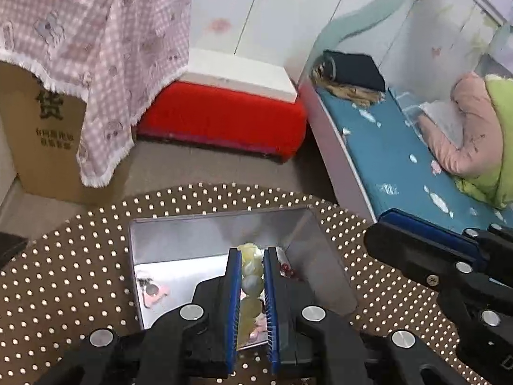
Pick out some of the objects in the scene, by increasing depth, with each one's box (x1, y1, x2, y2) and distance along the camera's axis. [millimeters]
gray metal tray: [128, 207, 357, 329], 230 mm
pink pillow: [418, 72, 503, 178], 1028 mm
white flat box: [180, 48, 298, 103], 1204 mm
red storage bench: [137, 81, 307, 161], 1212 mm
folded dark clothes: [322, 50, 386, 92], 1265 mm

